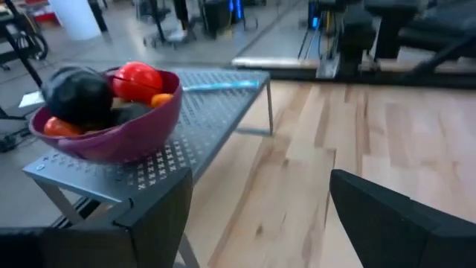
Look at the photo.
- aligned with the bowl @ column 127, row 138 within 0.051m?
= no
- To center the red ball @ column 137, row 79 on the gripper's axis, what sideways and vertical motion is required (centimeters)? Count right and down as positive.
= -12.5, -2.4
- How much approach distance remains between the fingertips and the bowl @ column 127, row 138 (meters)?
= 0.096
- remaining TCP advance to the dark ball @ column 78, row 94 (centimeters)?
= 12.5
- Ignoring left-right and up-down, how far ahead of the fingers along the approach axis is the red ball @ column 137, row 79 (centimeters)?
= 17.6
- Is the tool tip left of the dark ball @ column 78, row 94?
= no
